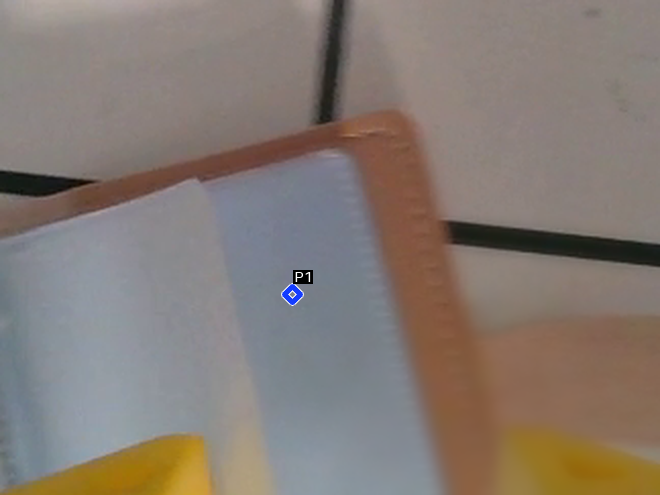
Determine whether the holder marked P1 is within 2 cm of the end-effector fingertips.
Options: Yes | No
No
